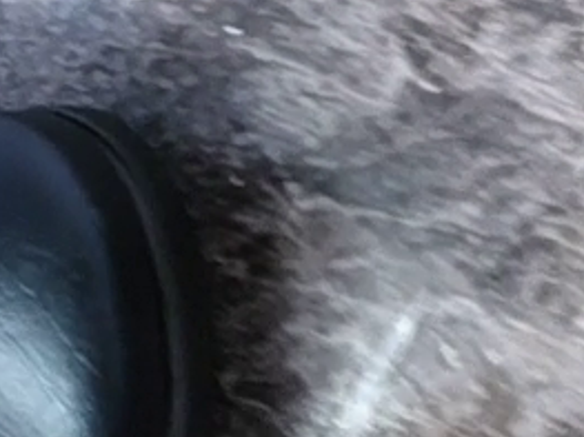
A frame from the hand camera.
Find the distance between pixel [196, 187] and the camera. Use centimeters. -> 11.1 centimeters
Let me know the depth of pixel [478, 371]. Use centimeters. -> 9.2 centimeters
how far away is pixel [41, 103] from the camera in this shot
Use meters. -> 0.127 meters
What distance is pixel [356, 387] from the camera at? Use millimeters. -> 99 millimeters
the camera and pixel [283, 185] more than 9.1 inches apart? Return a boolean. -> false
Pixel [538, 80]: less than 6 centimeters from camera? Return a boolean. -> false
